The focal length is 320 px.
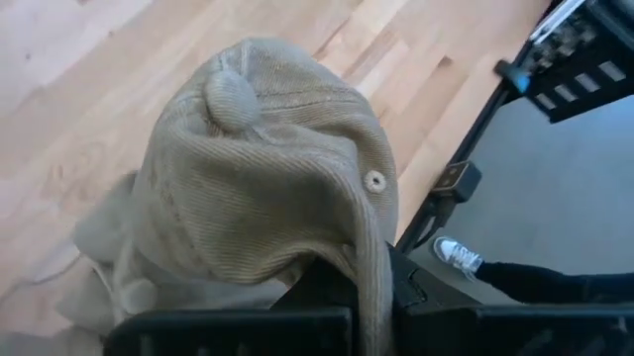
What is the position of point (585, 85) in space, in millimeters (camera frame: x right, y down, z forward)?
(522, -189, 622)

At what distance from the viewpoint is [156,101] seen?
1.229ft

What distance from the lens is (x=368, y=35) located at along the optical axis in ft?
1.482

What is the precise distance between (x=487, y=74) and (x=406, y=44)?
0.138 meters

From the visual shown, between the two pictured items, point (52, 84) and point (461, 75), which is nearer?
point (52, 84)

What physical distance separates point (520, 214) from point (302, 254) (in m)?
1.517

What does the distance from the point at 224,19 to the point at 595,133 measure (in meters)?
1.800

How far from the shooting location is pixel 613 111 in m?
1.553

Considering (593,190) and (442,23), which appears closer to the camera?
(442,23)

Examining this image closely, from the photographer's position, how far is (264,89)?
0.332 ft

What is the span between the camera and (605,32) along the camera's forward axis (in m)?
0.544

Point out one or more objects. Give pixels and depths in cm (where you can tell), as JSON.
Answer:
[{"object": "eyelet", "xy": [373, 182]}, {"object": "beige cap", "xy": [258, 169], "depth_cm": 8.4}]

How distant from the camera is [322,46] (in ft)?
1.421

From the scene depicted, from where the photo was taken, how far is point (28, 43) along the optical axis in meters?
0.355

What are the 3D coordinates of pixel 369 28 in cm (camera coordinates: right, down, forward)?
(7.2, -21.9, 45.4)

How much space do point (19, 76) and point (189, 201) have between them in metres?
0.407

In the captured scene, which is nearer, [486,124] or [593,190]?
[486,124]

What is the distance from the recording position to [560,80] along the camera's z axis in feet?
2.117
